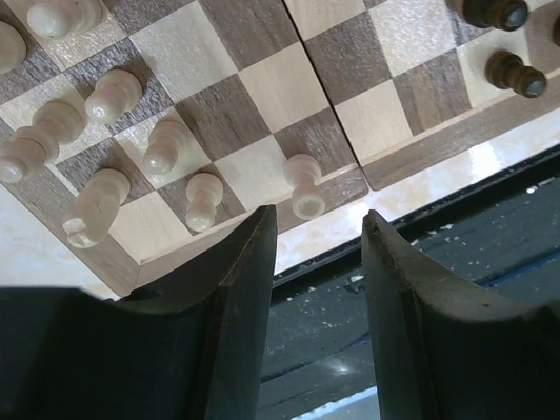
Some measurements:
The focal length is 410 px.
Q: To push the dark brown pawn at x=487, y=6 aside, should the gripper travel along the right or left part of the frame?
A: right
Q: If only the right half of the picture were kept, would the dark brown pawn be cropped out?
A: no
